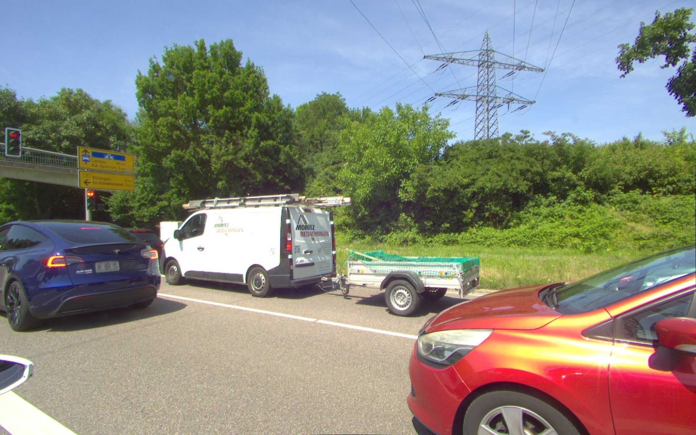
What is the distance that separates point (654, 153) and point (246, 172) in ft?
80.6

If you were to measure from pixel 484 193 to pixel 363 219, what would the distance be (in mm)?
7587

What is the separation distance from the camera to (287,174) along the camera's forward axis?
2567cm

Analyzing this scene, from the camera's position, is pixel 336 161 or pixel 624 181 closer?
pixel 624 181

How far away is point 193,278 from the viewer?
8.96 metres

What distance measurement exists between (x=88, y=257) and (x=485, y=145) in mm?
18679

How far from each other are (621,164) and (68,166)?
41.7 m

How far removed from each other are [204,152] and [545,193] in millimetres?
20646

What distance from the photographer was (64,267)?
5.05 m

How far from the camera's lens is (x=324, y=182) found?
2579 cm

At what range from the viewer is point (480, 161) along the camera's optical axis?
1882cm

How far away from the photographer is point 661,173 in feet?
55.6

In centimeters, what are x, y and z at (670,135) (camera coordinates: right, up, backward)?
(1785, 472, -1970)

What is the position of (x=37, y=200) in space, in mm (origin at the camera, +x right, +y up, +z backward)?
(-29370, 2144, -33586)

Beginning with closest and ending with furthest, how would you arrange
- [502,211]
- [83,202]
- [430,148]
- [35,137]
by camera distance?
[502,211] → [430,148] → [35,137] → [83,202]

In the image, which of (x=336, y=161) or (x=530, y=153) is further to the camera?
(x=336, y=161)

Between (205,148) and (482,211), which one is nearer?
(482,211)

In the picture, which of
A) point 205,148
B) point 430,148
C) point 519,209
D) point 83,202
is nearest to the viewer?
point 519,209

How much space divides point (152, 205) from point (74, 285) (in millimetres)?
28438

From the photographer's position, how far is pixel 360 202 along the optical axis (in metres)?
20.4

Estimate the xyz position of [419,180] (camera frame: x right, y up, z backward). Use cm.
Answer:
(353, 205, -1755)

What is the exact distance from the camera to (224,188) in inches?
935

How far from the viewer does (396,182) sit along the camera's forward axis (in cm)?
2002
